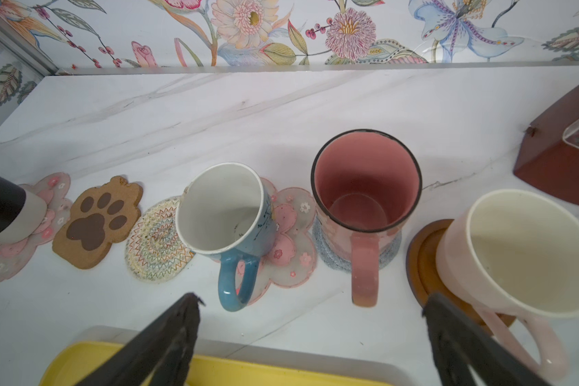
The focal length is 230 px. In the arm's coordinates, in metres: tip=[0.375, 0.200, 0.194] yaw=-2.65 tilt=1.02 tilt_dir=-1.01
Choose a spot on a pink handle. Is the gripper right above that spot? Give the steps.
Pink handle: pixel (548, 344)
Spot straight below the gripper: (327, 316)
Gap right in the image: about 0.142 m
Gap up in the image: about -0.017 m
Image right, in the arm's axes = (cos(yaw), sin(yaw)) = (cos(-2.65), sin(-2.65)) = (-0.882, -0.472)
Image up, in the arm's axes = (-sin(yaw), cos(yaw)) = (0.472, -0.882)
Move = gap right * image right + gap up * image up = 0.142 * (-0.882, -0.472) + (-0.017) * (0.472, -0.882) = (-0.133, -0.052) m
Goal = tip + move = (0.375, 0.200) + (-0.133, -0.052) = (0.242, 0.148) m
Length of the move = sqrt((-0.133)^2 + (-0.052)^2) = 0.143 m
Lined up (within 0.02 m)? 0.143 >= 0.02, so no
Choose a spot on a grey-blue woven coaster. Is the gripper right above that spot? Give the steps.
Grey-blue woven coaster: pixel (324, 253)
Spot straight below the gripper: (327, 316)
Gap right in the image: about 0.000 m
Gap up in the image: about 0.062 m
Image right, in the arm's axes = (cos(yaw), sin(yaw)) = (cos(-2.65), sin(-2.65)) = (-0.882, -0.472)
Image up, in the arm's axes = (-sin(yaw), cos(yaw)) = (0.472, -0.882)
Move = gap right * image right + gap up * image up = 0.000 * (-0.882, -0.472) + 0.062 * (0.472, -0.882) = (0.029, -0.055) m
Goal = tip + move = (0.375, 0.200) + (0.029, -0.055) = (0.404, 0.145) m
Length of the move = sqrt(0.029^2 + (-0.055)^2) = 0.062 m
Lined up (within 0.02 m)? 0.062 >= 0.02, so no
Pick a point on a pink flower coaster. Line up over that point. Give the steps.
Pink flower coaster: pixel (291, 243)
Spot straight below the gripper: (327, 316)
Gap right in the image: about -0.040 m
Gap up in the image: about 0.075 m
Image right, in the arm's axes = (cos(yaw), sin(yaw)) = (cos(-2.65), sin(-2.65)) = (-0.882, -0.472)
Image up, in the arm's axes = (-sin(yaw), cos(yaw)) = (0.472, -0.882)
Move = gap right * image right + gap up * image up = -0.040 * (-0.882, -0.472) + 0.075 * (0.472, -0.882) = (0.071, -0.047) m
Goal = tip + move = (0.375, 0.200) + (0.071, -0.047) = (0.446, 0.153) m
Length of the move = sqrt(0.071^2 + (-0.047)^2) = 0.085 m
Lined up before the move (within 0.02 m)? 0.085 >= 0.02, so no
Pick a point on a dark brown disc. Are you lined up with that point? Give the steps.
Dark brown disc: pixel (421, 258)
Spot straight below the gripper: (327, 316)
Gap right in the image: about 0.108 m
Gap up in the image: about 0.052 m
Image right, in the arm's axes = (cos(yaw), sin(yaw)) = (cos(-2.65), sin(-2.65)) = (-0.882, -0.472)
Image up, in the arm's axes = (-sin(yaw), cos(yaw)) = (0.472, -0.882)
Move = gap right * image right + gap up * image up = 0.108 * (-0.882, -0.472) + 0.052 * (0.472, -0.882) = (-0.071, -0.097) m
Goal = tip + move = (0.375, 0.200) + (-0.071, -0.097) = (0.304, 0.103) m
Length of the move = sqrt((-0.071)^2 + (-0.097)^2) = 0.120 m
Lined up (within 0.02 m)? 0.120 >= 0.02, so no
